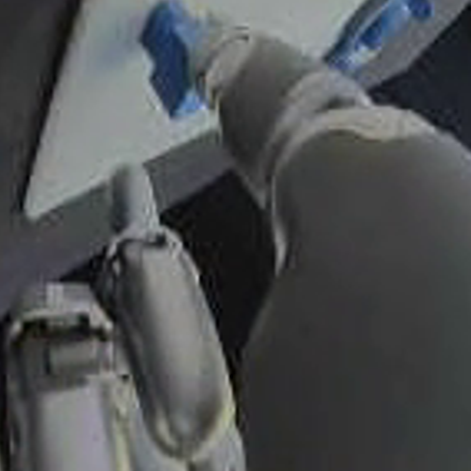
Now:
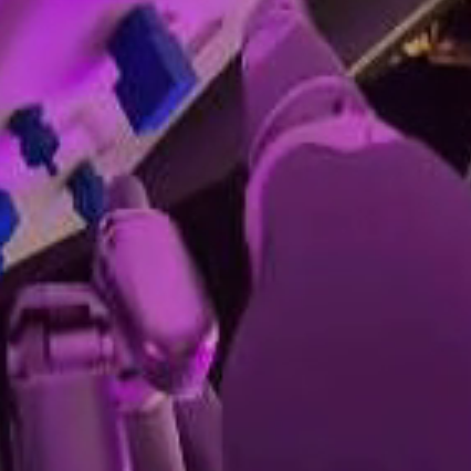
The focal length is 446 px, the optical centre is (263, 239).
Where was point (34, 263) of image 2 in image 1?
hidden
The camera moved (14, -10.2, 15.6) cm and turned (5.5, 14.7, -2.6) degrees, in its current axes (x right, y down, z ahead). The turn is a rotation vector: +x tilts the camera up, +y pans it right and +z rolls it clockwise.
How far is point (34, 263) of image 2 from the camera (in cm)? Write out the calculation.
In image 1: hidden, so can't triangulate
Depth ≈ 33.8 cm
